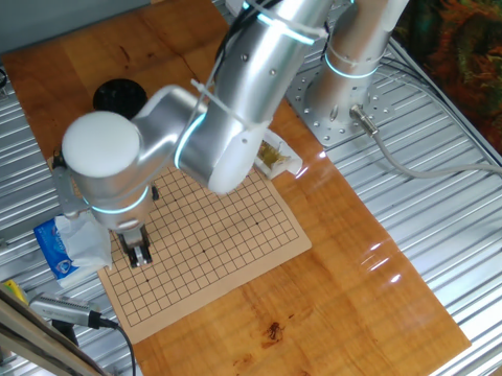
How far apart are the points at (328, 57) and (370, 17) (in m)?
0.167
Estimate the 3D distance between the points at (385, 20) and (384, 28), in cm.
2.8
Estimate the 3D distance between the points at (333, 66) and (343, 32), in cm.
9.6
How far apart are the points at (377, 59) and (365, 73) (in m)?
0.042
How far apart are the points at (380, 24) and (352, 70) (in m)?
0.135
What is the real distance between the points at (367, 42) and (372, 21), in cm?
5.3
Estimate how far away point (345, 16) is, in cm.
100.0
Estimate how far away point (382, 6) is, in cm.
89.8
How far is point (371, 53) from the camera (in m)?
1.017
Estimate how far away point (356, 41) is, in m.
0.994
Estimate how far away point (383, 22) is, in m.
0.937
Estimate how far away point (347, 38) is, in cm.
100.2
